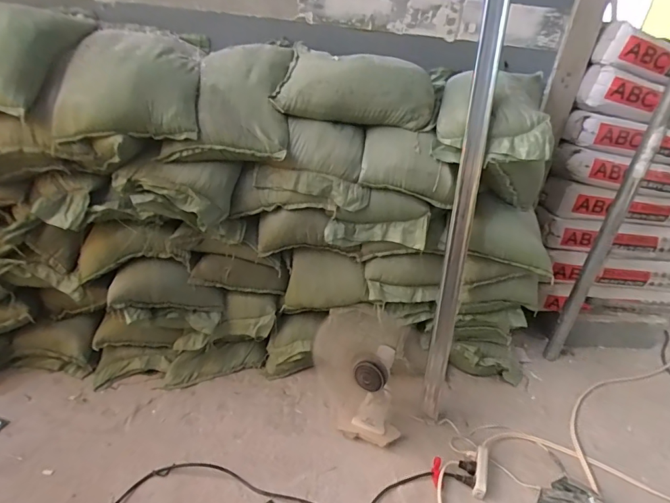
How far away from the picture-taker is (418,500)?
91.4 cm

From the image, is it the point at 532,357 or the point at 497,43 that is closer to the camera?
the point at 497,43

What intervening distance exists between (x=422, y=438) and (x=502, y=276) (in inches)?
18.02

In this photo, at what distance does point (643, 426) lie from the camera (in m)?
1.145

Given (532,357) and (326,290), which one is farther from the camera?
(532,357)

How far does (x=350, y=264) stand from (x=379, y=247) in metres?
0.088

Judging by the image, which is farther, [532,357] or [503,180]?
[532,357]

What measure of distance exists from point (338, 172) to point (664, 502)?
42.43 inches

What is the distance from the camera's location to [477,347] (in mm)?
1214

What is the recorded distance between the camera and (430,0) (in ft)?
3.515

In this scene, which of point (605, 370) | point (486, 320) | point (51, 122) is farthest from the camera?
point (605, 370)

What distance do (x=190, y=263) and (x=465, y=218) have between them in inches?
26.27

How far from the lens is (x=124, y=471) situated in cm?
90.9

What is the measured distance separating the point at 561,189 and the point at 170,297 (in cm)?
119.5

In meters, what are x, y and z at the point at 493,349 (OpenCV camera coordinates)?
(0.466, 0.287, 1.228)

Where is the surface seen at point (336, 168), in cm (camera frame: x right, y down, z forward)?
(0.4, -18.5, 94.0)

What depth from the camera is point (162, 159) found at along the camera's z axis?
876 mm

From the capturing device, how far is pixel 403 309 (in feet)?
3.755

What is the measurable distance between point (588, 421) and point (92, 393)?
1.334 meters

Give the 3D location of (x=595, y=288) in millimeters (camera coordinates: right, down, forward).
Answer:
(825, 115, 1324)

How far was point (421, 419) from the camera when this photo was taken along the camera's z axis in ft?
3.582

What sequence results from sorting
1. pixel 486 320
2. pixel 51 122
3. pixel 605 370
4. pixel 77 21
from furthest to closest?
pixel 605 370, pixel 486 320, pixel 77 21, pixel 51 122

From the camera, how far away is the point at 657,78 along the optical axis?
112.0cm
